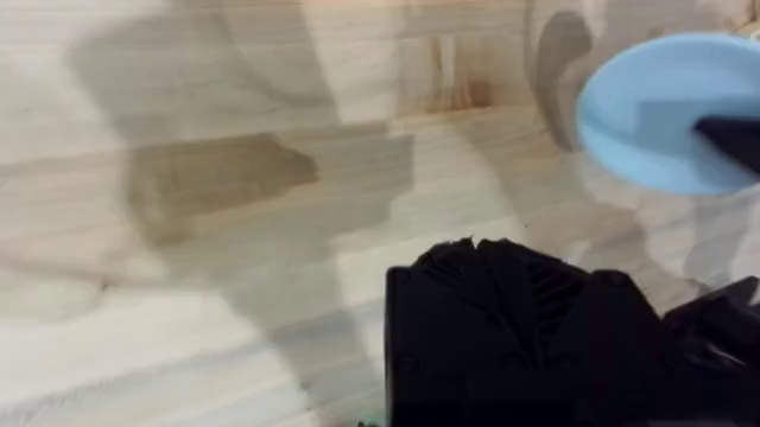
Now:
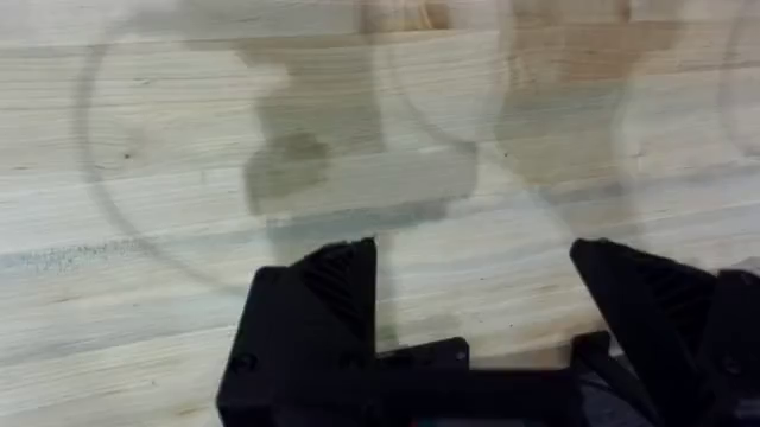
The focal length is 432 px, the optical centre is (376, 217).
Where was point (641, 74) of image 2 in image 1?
hidden
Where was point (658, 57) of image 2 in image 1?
hidden
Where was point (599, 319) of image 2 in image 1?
hidden
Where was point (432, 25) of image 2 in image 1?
[472, 103]
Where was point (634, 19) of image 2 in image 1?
hidden
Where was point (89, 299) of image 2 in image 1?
out of view
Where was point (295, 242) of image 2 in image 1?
[311, 345]
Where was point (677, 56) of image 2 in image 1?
hidden
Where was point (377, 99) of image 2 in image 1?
[409, 186]
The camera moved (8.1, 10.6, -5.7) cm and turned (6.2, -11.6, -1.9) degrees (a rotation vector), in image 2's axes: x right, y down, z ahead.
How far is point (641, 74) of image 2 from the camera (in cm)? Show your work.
In image 1: hidden, so can't triangulate
Depth by eye: about 39.2 cm
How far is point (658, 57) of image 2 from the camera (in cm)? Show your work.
In image 1: hidden, so can't triangulate
Depth by eye: about 39.1 cm
